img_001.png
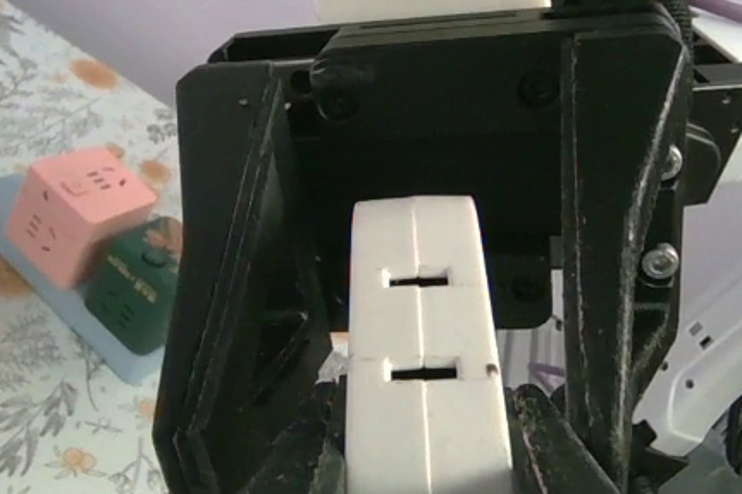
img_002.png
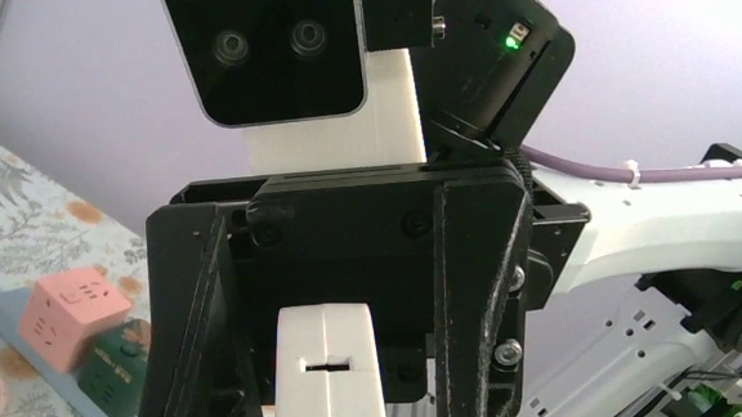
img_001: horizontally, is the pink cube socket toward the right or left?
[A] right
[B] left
[B] left
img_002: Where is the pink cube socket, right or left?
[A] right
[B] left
[B] left
